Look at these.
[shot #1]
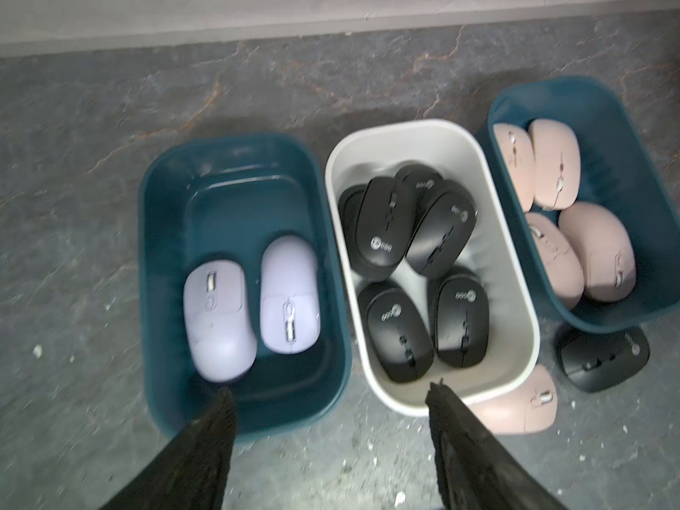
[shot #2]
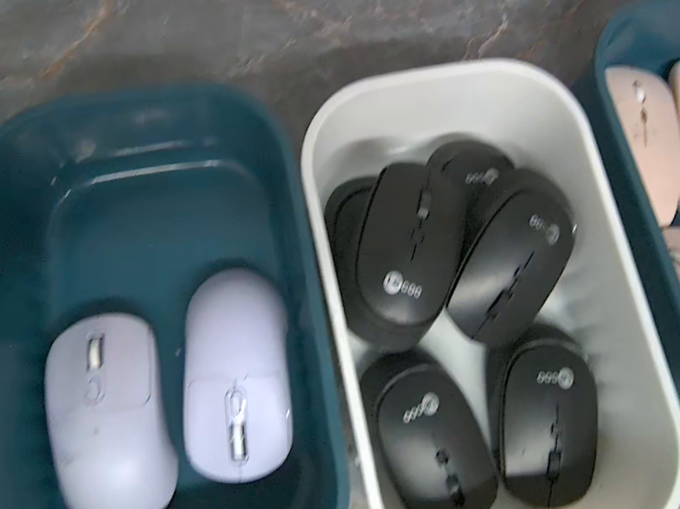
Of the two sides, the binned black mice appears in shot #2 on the right.
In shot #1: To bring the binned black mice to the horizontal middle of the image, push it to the left.
